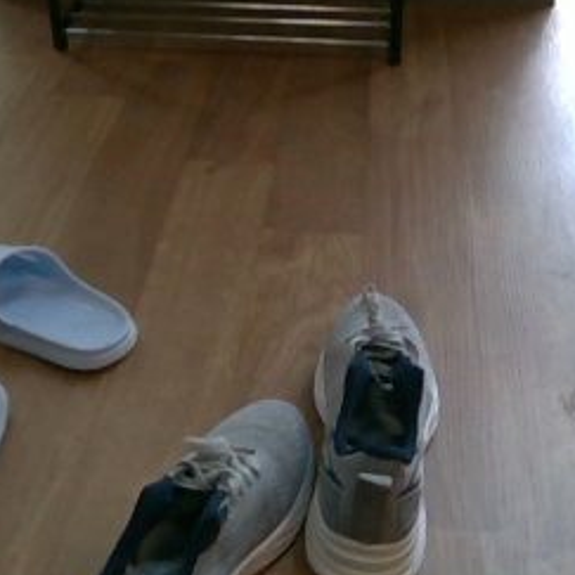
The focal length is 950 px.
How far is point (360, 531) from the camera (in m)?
0.621
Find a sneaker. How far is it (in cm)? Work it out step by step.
Position in the image: (377, 382)
Edges: (326, 438), (427, 444)
Apparent size = sqrt((427 - 326)^2 + (444 - 438)^2) = 101 px
Real size: about 6.8 cm
Distance = focal length * real size / apparent size = 950 * 6.8 / 101 = 64.0 cm
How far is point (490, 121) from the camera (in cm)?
119.2
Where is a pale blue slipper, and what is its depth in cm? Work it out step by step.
Position in the image: (13, 296)
Edges: (8, 343), (43, 250)
Apparent size = sqrt((43 - 8)^2 + (343 - 250)^2) = 99 px
Real size: about 9.3 cm
Distance = focal length * real size / apparent size = 950 * 9.3 / 99 = 89.2 cm
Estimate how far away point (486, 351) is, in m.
0.836
